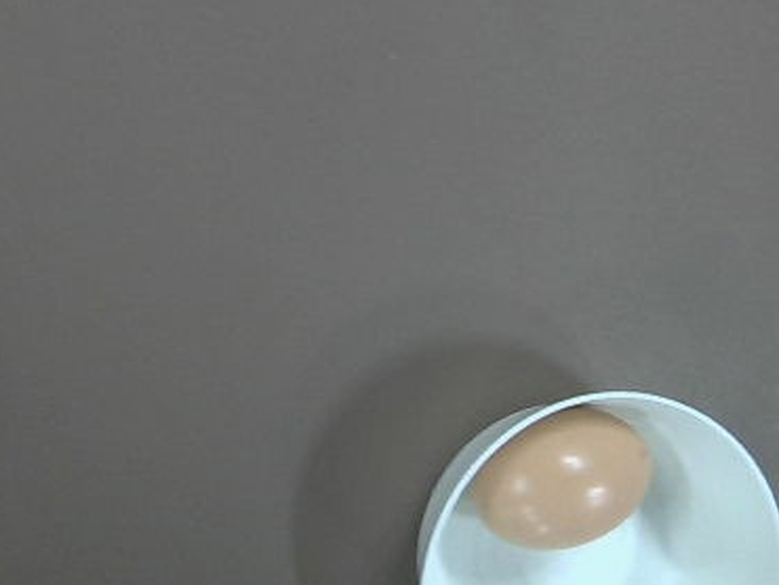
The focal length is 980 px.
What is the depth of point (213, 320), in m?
0.315
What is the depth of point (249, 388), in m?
0.317
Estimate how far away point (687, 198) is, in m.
0.351
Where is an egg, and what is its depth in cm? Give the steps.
Position in the image: (565, 480)
Edges: (489, 527), (639, 437)
Apparent size = √((639 − 489)² + (527 − 437)²) = 175 px
Actual size ≈ 5.5 cm
Distance from the camera = focal length × actual size / apparent size = 980 × 5.5 / 175 = 30.8 cm
